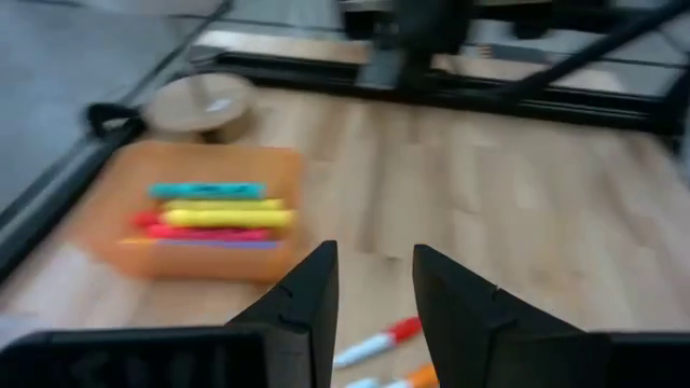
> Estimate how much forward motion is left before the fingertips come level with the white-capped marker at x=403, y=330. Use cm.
14
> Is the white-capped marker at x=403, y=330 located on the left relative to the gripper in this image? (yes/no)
no
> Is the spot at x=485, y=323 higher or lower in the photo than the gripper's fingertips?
lower
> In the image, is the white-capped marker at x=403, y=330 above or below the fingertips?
below
